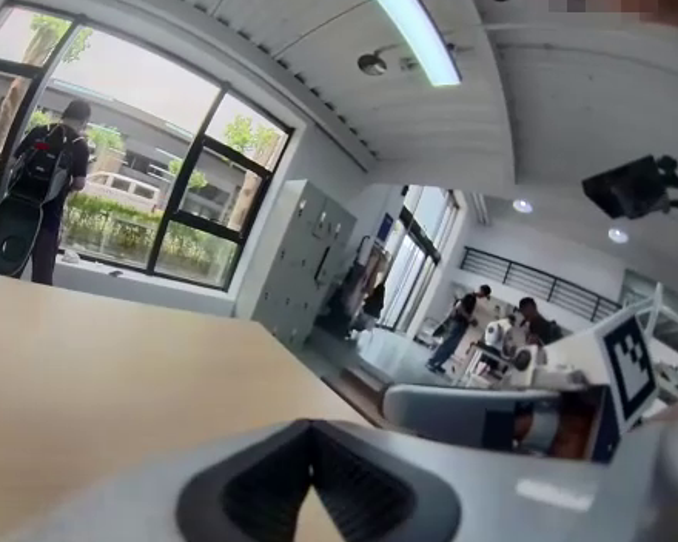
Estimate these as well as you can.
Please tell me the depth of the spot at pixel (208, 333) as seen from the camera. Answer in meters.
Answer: ~0.614 meters
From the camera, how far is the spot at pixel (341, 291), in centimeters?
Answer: ~317.5 centimeters
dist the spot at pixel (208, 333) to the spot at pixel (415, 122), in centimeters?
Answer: ~255.1 centimeters
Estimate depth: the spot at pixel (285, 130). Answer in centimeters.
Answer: ~241.2 centimeters
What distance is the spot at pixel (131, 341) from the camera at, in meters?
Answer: ~0.384 meters
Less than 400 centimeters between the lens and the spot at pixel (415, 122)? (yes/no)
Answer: yes
